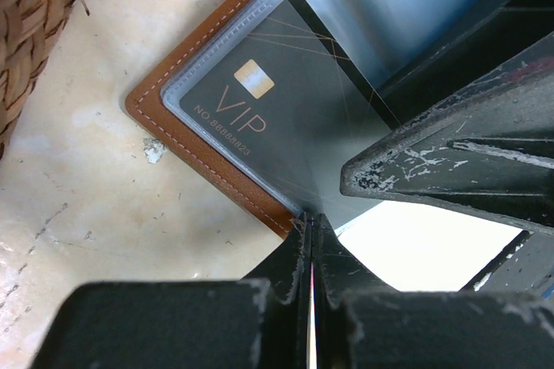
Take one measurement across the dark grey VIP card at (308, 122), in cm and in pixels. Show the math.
Real span ≈ 5.3 cm
Opposite edges: (251, 176), (359, 74)
Span in pixels = √((359 − 251)² + (176 − 74)²) = 149 px
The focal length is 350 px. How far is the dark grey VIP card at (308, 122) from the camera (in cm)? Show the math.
Depth = focal length × real span / span in pixels = 350 × 5.3 / 149 = 12.4 cm
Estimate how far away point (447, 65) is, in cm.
11.2
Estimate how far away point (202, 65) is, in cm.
11.0
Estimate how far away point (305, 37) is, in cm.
10.9
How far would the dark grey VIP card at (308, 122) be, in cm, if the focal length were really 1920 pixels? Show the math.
Depth = focal length × real span / span in pixels = 1920 × 5.3 / 149 = 68.3 cm
